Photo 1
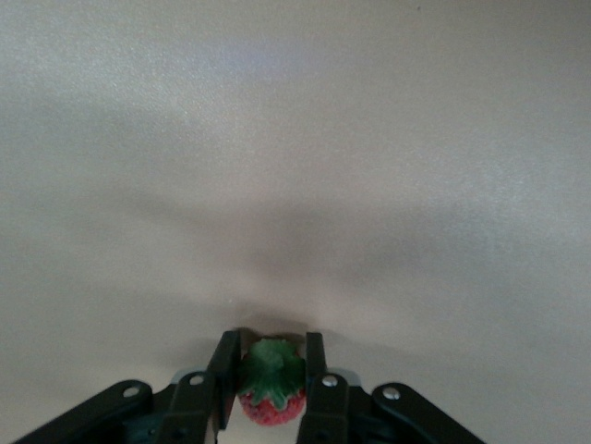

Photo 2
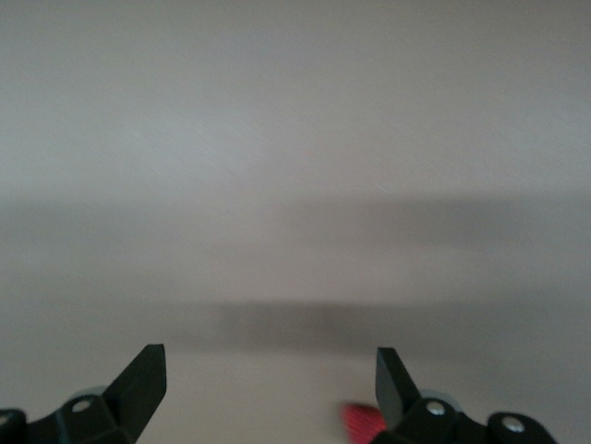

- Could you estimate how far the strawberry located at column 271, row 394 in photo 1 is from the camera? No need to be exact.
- 14 centimeters
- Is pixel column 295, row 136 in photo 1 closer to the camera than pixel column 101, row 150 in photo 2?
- yes
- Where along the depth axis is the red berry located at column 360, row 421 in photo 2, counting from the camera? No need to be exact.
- 23 centimeters
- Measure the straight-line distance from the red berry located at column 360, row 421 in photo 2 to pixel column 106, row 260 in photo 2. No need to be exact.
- 21 centimeters
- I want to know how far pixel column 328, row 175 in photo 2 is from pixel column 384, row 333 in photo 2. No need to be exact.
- 11 centimeters
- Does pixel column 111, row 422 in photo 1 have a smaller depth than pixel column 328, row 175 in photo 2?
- yes
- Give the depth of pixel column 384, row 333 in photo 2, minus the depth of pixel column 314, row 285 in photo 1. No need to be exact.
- 8 centimeters
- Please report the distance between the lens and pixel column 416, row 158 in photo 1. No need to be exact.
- 15 centimeters
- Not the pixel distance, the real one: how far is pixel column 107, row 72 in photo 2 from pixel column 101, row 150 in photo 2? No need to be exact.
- 5 centimeters
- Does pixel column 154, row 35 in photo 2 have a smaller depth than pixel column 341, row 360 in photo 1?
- no
